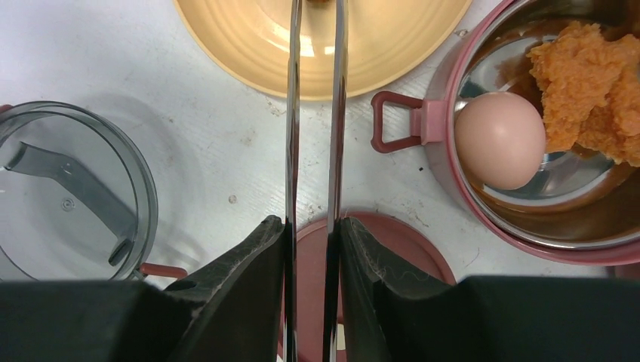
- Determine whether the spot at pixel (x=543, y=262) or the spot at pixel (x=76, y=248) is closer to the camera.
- The spot at pixel (x=543, y=262)
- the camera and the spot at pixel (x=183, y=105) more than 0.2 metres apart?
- Yep
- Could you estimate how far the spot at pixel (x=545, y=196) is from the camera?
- Roughly 0.218 metres
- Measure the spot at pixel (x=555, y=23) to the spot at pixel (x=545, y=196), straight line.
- Roughly 0.107 metres
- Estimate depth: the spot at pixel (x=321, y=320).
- Roughly 0.254 metres
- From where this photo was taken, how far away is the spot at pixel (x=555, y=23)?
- Roughly 0.187 metres
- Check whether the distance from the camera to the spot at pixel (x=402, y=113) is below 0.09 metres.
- Nope
